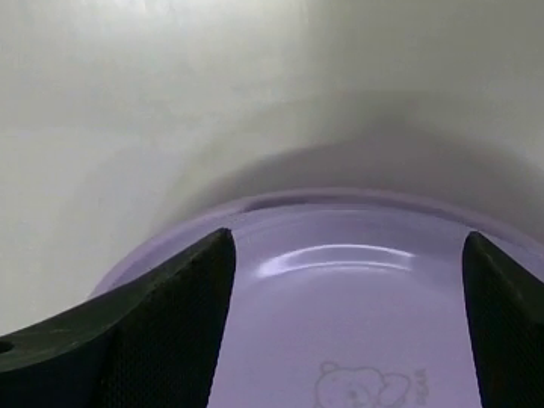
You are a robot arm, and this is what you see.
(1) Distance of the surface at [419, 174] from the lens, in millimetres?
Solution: I'd estimate 174 millimetres.
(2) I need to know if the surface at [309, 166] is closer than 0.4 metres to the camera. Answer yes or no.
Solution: Yes.
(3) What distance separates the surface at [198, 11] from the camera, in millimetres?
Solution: Somewhere near 168 millimetres.
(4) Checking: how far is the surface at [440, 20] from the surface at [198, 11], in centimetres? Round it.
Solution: Roughly 7 centimetres.
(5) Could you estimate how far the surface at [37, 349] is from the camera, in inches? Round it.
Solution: Looks like 3 inches.
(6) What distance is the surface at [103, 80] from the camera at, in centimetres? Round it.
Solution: 19 centimetres or so.
